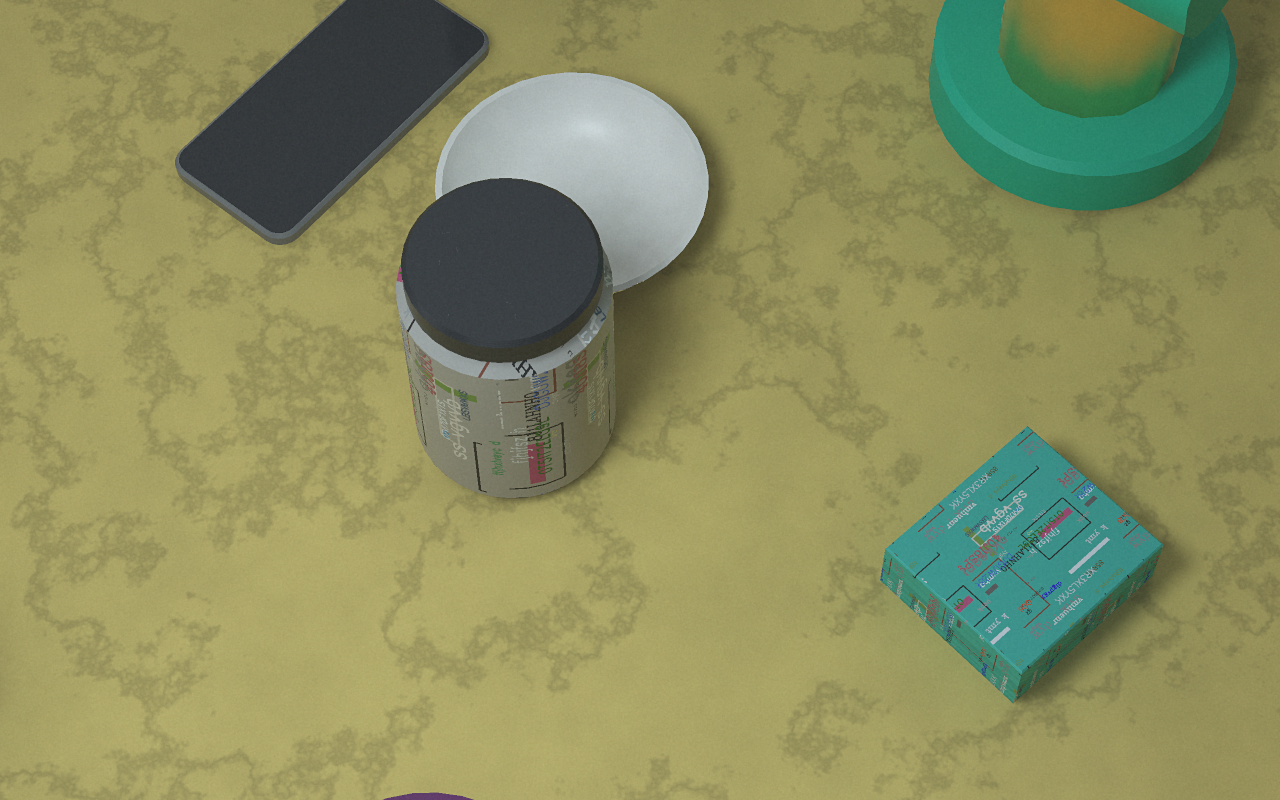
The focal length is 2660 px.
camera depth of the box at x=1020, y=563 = 1076 millimetres.
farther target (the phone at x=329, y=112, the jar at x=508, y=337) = The phone.
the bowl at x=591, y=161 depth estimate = 1208 millimetres.
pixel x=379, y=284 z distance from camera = 1180 millimetres.
